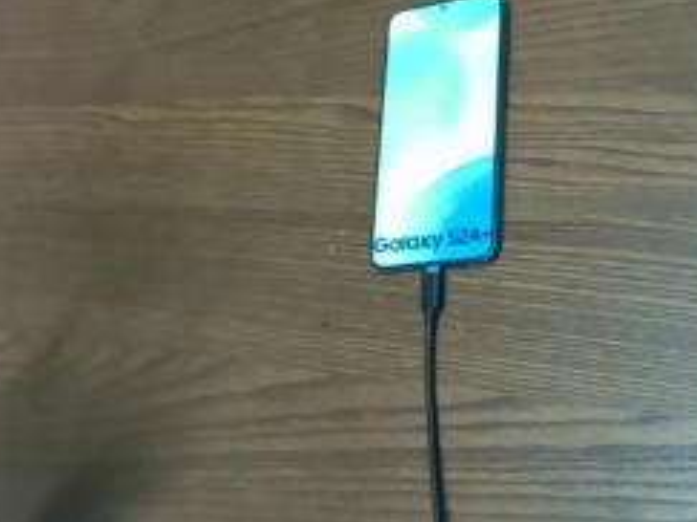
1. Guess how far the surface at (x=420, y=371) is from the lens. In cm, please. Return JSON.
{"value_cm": 48.8}
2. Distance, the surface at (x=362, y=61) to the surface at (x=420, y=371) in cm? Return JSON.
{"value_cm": 19.6}
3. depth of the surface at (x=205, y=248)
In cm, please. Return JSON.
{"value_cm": 59.2}
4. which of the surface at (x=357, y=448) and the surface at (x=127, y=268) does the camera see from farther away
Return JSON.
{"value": "surface at (x=127, y=268)"}
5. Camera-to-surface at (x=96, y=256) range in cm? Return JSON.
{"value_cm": 64.3}
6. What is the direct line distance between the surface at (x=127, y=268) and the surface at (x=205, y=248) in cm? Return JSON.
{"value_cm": 6.3}
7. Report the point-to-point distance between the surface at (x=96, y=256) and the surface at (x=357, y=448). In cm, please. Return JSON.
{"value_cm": 24.5}
